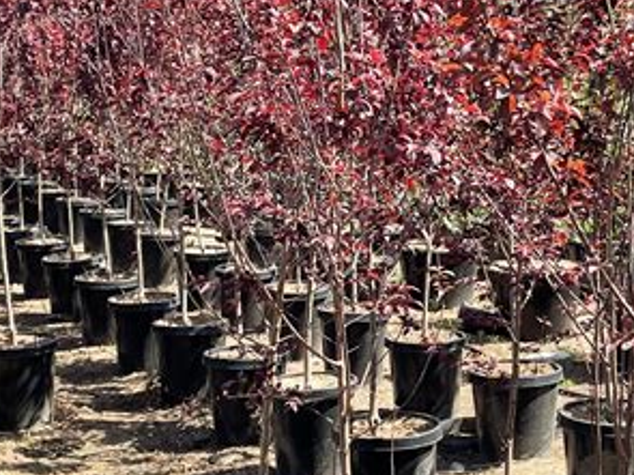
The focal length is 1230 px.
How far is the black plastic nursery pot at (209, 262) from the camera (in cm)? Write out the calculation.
Opposite edges: (183, 257), (229, 257)
Physical size ≈ 36.9 cm
Size in pixels = 229 - 183 = 46 px
Depth = focal length · physical size / size in pixels = 1230 · 36.9 / 46 = 986.7 cm
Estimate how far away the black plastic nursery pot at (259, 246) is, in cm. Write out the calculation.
Opposite edges: (261, 224), (261, 267)
Physical size ≈ 37.3 cm
Size in pixels = 267 - 224 = 43 px
Depth = focal length · physical size / size in pixels = 1230 · 37.3 / 43 = 1067.0 cm
